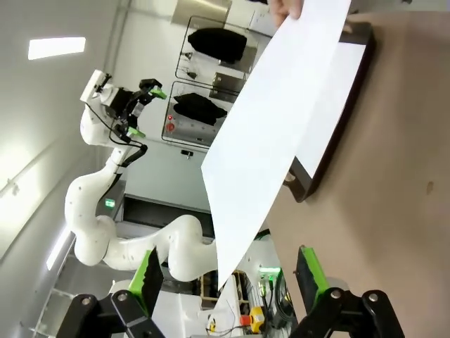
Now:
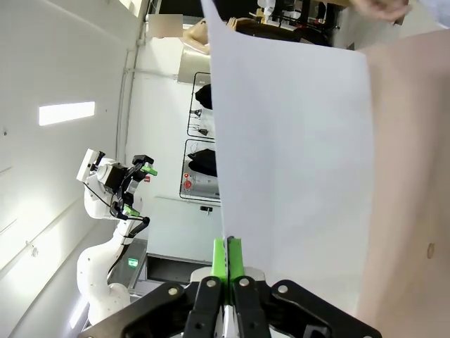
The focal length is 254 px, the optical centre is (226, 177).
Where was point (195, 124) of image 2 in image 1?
[185, 67]
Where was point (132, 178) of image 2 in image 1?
[138, 101]
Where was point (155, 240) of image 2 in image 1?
[133, 181]
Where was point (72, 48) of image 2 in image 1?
out of view
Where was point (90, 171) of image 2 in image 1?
[95, 92]
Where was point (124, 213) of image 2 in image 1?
[128, 134]
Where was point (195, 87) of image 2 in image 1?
[188, 30]
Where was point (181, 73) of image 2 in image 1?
[176, 15]
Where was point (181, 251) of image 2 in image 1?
[159, 193]
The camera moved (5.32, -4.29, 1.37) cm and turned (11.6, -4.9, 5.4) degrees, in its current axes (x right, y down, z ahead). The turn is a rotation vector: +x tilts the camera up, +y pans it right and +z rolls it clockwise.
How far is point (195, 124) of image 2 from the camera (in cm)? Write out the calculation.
Same point in image 1: (185, 67)
Lens distortion: too large to triangulate
Depth ≈ 416.5 cm
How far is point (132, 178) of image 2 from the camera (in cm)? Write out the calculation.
Same point in image 1: (138, 101)
Lens distortion: too large to triangulate
Depth ≈ 54.9 cm
